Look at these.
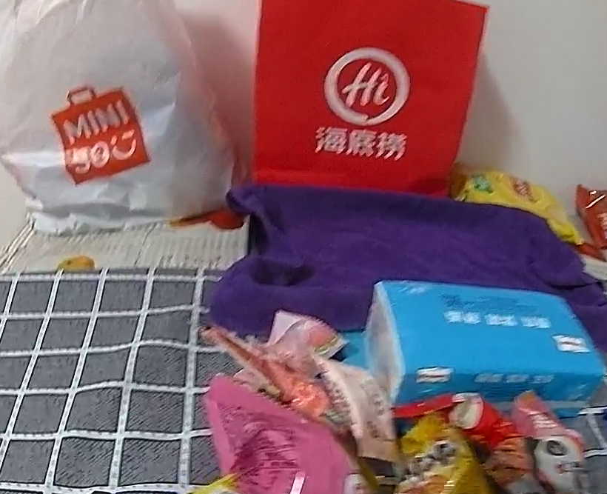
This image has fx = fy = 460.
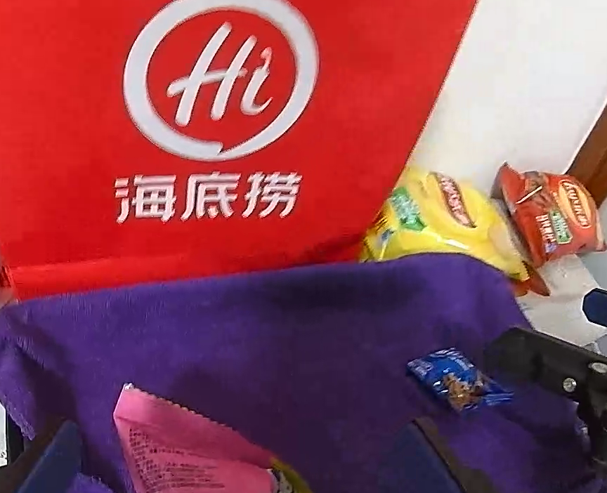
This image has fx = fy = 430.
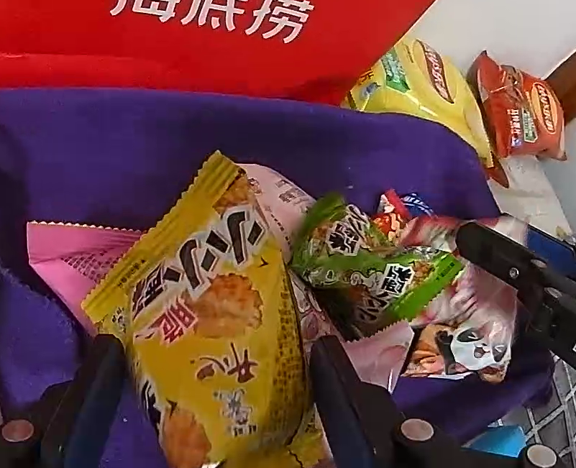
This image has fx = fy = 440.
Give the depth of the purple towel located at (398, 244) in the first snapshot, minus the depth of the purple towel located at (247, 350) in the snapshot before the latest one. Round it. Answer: 22 centimetres
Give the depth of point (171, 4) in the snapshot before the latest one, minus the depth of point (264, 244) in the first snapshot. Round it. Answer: -30 centimetres
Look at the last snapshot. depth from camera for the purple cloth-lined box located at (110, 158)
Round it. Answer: About 21 centimetres
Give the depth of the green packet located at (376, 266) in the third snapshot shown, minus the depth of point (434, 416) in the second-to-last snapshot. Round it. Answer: -5 centimetres
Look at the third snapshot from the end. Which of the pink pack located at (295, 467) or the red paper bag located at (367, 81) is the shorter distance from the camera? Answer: The pink pack
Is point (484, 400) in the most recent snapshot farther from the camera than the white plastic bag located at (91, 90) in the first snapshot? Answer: No
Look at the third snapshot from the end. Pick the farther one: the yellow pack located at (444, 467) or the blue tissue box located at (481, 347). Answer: The blue tissue box
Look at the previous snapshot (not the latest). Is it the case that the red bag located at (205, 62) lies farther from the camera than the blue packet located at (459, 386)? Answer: No
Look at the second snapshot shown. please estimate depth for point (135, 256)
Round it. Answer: About 22 centimetres
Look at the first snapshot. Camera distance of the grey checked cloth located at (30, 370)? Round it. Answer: About 28 centimetres
